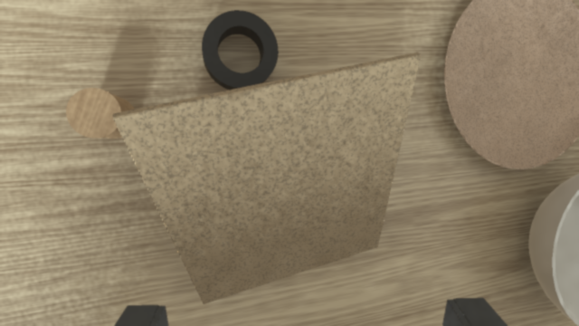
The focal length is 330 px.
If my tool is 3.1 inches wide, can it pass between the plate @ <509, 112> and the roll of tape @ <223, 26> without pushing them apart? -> yes
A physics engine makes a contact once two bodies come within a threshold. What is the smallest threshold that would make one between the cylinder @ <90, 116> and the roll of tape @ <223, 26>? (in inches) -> around 2.3 inches
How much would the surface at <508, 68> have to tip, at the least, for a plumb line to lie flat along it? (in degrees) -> around 90°
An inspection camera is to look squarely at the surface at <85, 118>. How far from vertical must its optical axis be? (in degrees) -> around 0°
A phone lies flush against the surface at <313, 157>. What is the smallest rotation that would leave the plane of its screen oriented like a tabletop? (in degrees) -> around 36°
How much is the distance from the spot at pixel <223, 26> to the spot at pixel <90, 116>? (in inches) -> around 4.1 inches
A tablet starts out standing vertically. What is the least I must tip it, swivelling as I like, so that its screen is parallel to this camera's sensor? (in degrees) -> around 77°
